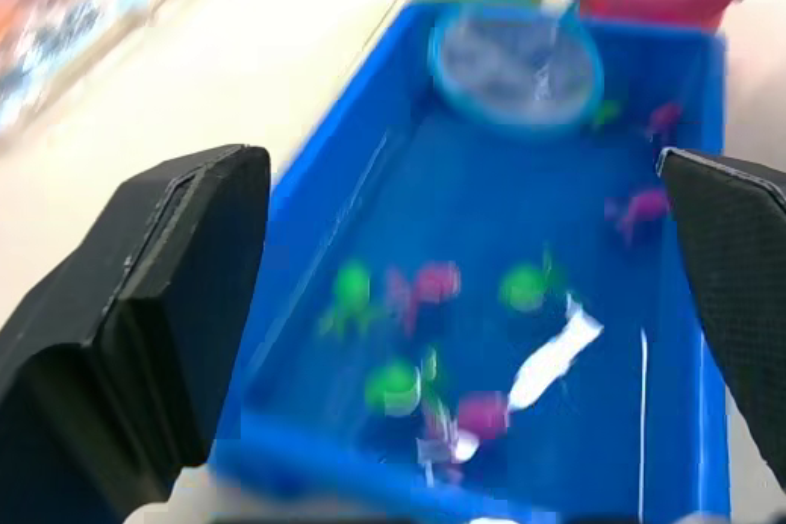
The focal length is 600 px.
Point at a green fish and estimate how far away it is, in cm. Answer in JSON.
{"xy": [527, 283], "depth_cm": 29.6}
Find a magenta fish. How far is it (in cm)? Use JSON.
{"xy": [483, 412], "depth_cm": 25.0}
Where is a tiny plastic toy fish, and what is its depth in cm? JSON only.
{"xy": [393, 389], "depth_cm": 25.8}
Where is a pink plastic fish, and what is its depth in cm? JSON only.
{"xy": [436, 283], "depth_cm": 30.0}
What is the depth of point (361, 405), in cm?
26.0
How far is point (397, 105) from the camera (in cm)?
37.6
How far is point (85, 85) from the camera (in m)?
0.528
